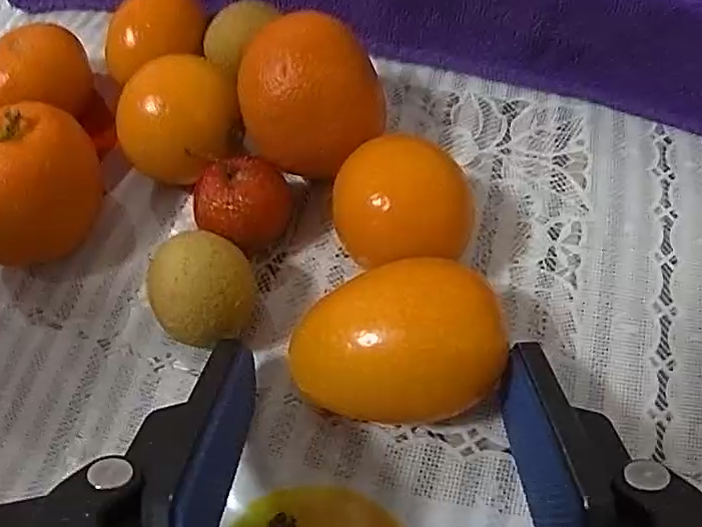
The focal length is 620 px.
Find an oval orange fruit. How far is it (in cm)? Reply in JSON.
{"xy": [401, 341], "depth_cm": 10.7}
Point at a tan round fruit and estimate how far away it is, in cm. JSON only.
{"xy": [202, 288], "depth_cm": 12.1}
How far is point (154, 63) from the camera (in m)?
0.15
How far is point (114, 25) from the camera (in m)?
0.17
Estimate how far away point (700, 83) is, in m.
0.16
